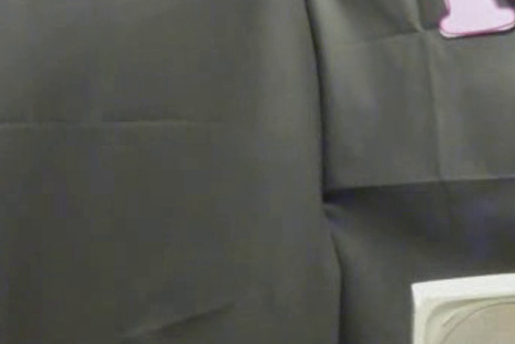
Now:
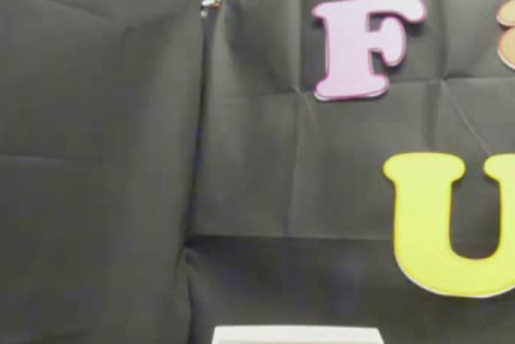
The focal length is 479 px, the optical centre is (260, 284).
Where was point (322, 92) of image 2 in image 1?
[448, 29]
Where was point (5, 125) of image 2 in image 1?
[117, 88]
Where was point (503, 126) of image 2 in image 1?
out of view
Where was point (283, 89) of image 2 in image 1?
[403, 29]
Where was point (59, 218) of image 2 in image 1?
[194, 184]
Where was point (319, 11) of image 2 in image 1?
out of view
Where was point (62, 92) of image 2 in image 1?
[171, 48]
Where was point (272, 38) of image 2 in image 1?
out of view
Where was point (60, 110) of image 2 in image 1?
[174, 67]
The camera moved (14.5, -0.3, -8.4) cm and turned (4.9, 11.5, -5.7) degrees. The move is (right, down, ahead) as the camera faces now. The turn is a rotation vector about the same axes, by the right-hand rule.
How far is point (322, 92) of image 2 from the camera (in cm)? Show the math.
Match in image 1: (448, 29)
Lens distortion: too large to triangulate
Depth by eye ≈ 114.2 cm
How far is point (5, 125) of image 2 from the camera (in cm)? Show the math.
Match in image 1: (117, 88)
Lens distortion: too large to triangulate
Depth by eye ≈ 82.6 cm
